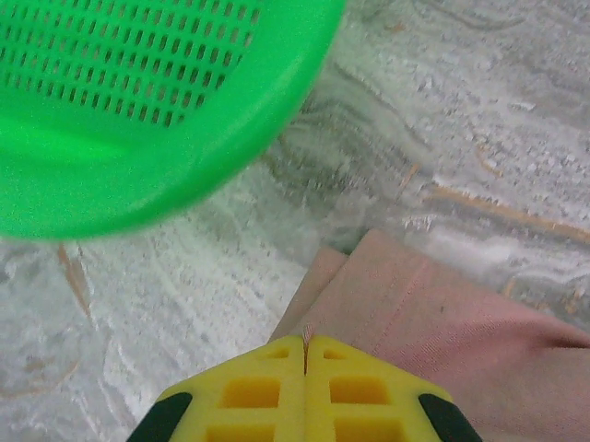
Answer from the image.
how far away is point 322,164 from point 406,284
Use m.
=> Estimated: 0.064 m.
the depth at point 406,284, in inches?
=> Maybe 6.0 in.
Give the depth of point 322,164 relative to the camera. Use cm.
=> Its depth is about 16.5 cm.
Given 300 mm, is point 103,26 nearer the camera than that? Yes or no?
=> Yes.
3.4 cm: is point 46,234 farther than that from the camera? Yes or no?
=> Yes.
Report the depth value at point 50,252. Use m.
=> About 0.181 m.
